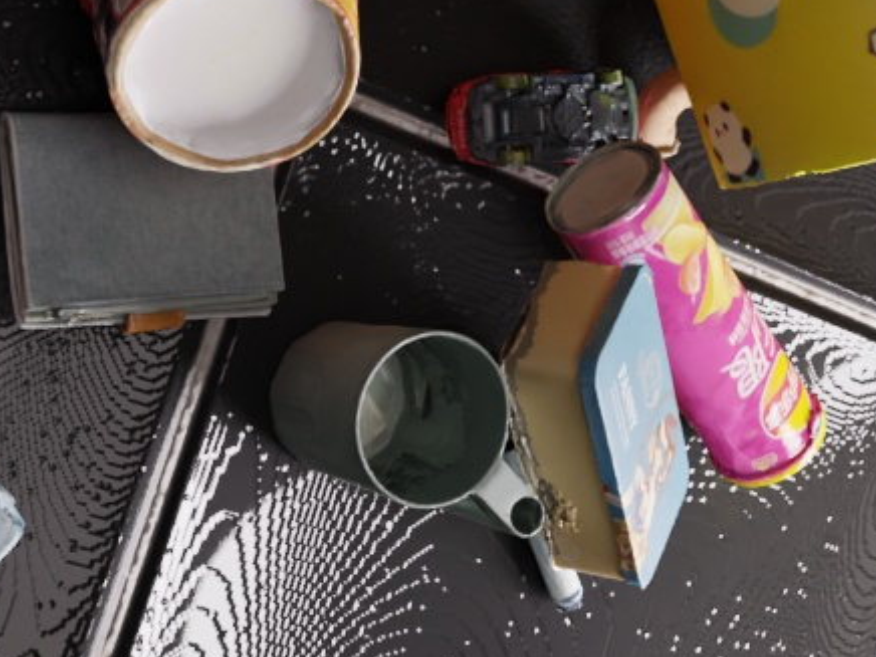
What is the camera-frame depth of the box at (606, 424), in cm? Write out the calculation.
Edge pixels: (567, 260), (637, 588)
Physical size across the view ≈ 17.3 cm
Apparent size = √((637 − 567)² + (588 − 260)²) = 335 px
Focal length ≈ 1840 px
Depth = focal length × physical size ÷ apparent size = 1840 × 17.3 ÷ 335 = 95.0 cm
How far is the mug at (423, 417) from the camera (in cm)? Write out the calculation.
Edge pixels: (274, 430), (545, 506)
Physical size across the view ≈ 14.0 cm
Apparent size = √((545 − 274)² + (506 − 430)²) = 281 px
Depth = focal length × physical size ÷ apparent size = 1840 × 14.0 ÷ 281 = 91.7 cm
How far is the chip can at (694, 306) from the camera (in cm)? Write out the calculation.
Edge pixels: (583, 157), (797, 470)
Physical size across the view ≈ 20.7 cm
Apparent size = √((797 − 583)² + (470 − 157)²) = 379 px
Depth = focal length × physical size ÷ apparent size = 1840 × 20.7 ÷ 379 = 100.5 cm
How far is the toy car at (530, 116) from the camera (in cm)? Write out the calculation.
Edge pixels: (445, 123), (637, 118)
Physical size across the view ≈ 10.4 cm
Apparent size = √((637 − 445)² + (123 − 118)²) = 192 px
Depth = focal length × physical size ÷ apparent size = 1840 × 10.4 ÷ 192 = 99.7 cm
